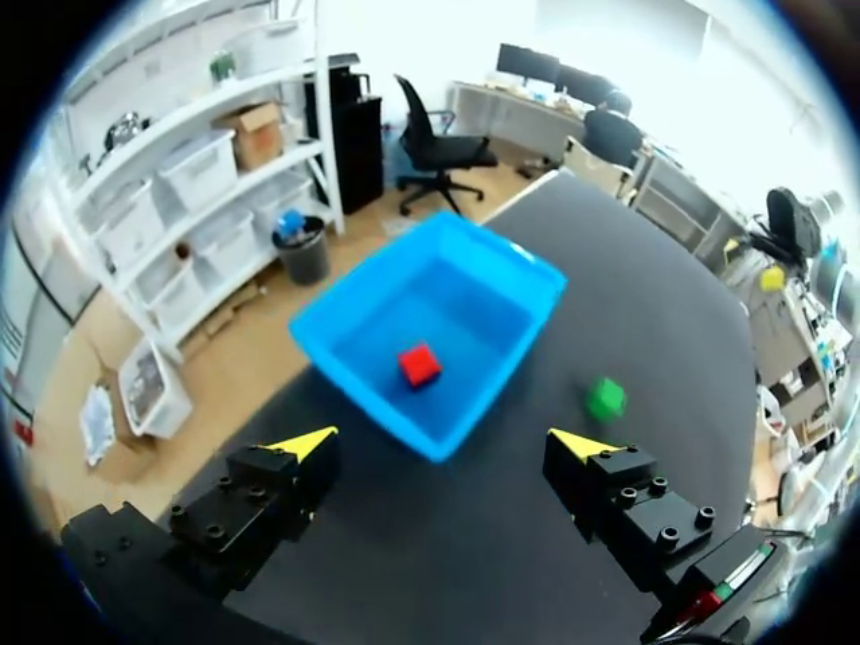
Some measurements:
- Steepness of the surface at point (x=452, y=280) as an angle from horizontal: 2°
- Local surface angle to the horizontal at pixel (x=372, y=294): 86°
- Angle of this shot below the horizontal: 55°
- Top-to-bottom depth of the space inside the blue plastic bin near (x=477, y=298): 7 cm
